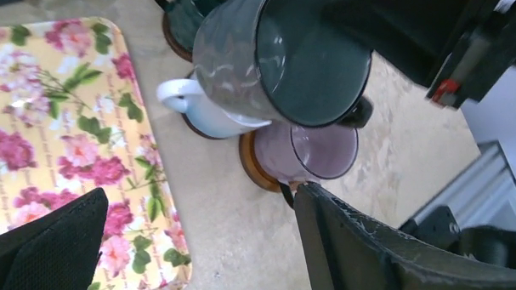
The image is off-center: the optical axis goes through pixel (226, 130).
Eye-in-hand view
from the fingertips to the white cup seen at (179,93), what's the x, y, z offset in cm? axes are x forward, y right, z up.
(18.1, -3.4, 5.9)
